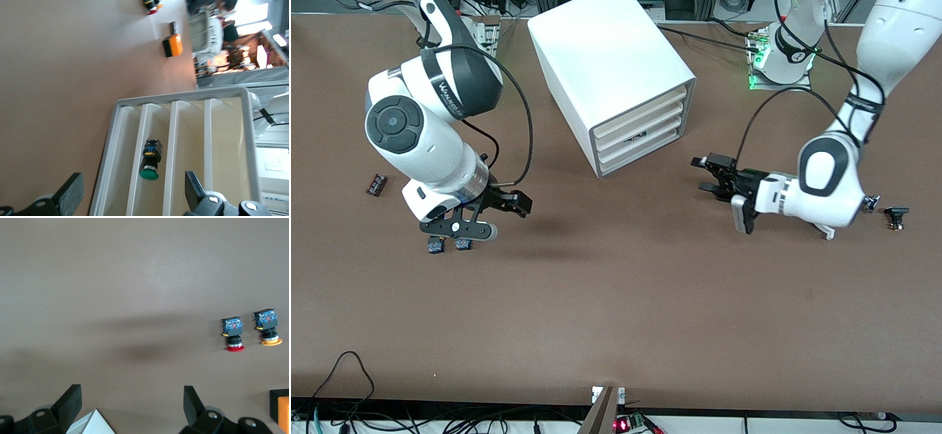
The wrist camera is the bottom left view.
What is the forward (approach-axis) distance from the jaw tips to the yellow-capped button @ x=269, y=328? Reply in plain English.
Around 22.8 centimetres forward.

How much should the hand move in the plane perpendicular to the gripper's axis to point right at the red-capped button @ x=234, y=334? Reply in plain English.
21.5 centimetres right and 1.4 centimetres up should do it.

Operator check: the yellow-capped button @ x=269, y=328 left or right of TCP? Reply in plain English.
It's right for the yellow-capped button @ x=269, y=328.

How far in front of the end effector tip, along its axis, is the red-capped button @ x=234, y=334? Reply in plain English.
About 23.1 centimetres, forward only.

